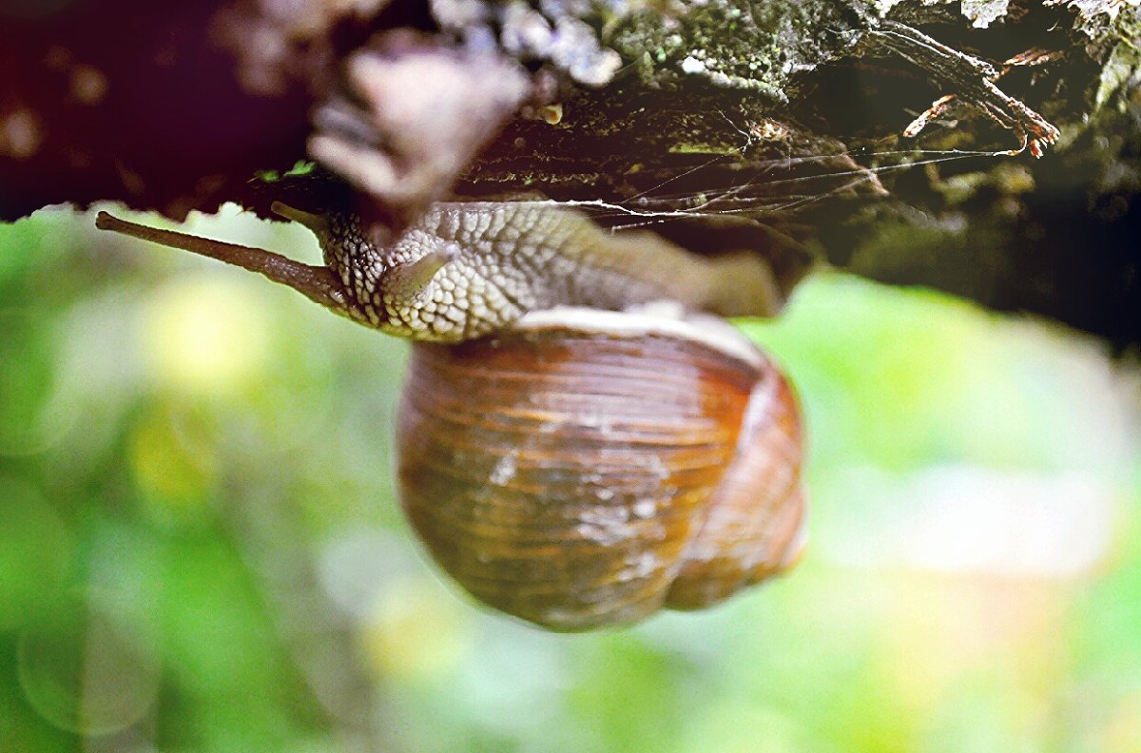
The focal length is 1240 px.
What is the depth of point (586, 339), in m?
0.11
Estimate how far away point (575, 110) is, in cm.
7.7
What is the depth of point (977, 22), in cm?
8.0
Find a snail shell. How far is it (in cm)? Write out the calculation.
Location: (603, 466)
Edge pixels: (400, 455), (798, 473)
Size in the image = sqrt((798 - 400)^2 + (473 - 455)^2) = 398 px
Real size ≈ 3.7 cm
Distance from the camera = focal length * real size / size in the image = 1240 * 3.7 / 398 = 11.5 cm
